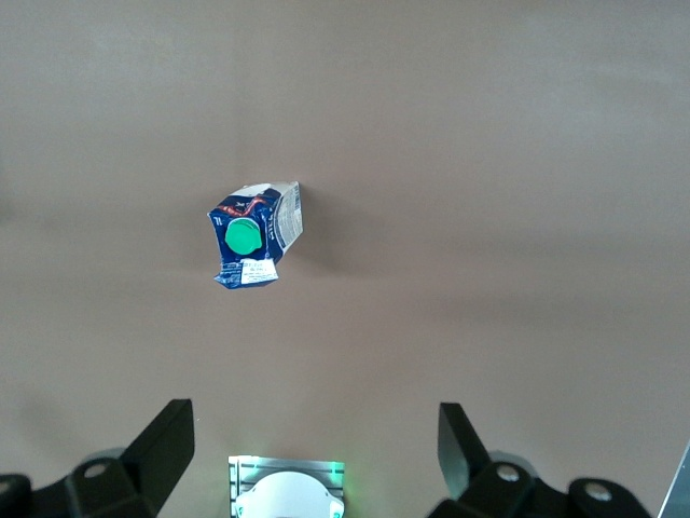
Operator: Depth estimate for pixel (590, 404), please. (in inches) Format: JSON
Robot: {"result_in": 26}
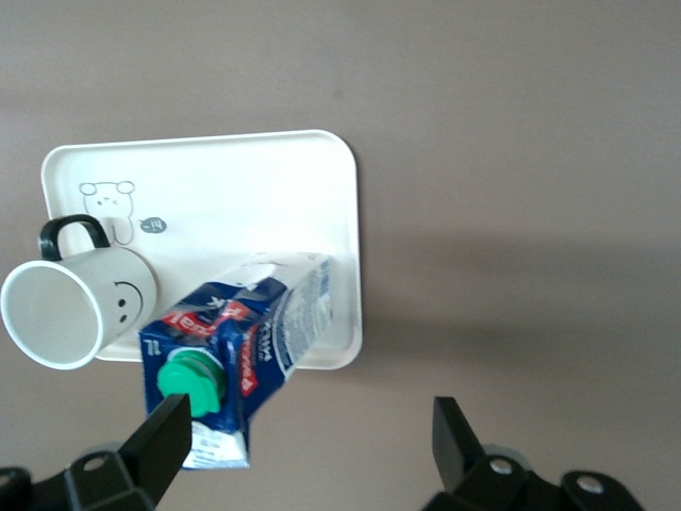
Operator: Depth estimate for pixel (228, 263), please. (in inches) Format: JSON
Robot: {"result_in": 16}
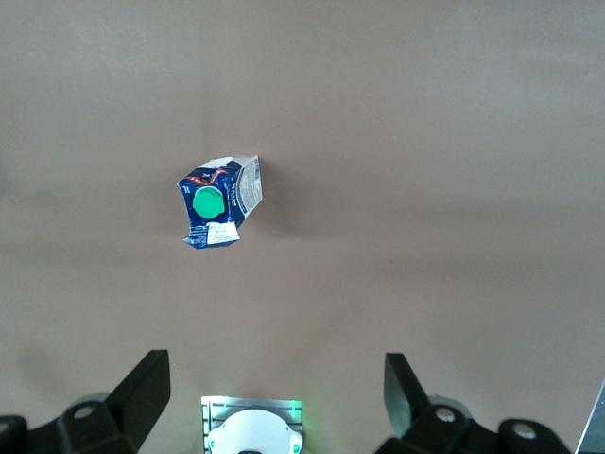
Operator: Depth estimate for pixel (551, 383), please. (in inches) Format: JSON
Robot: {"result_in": 27}
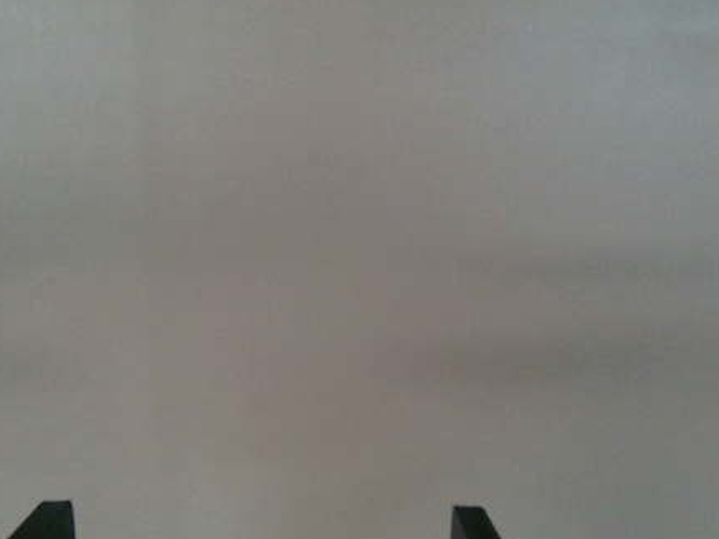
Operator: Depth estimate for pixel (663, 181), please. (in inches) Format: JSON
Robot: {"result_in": 23}
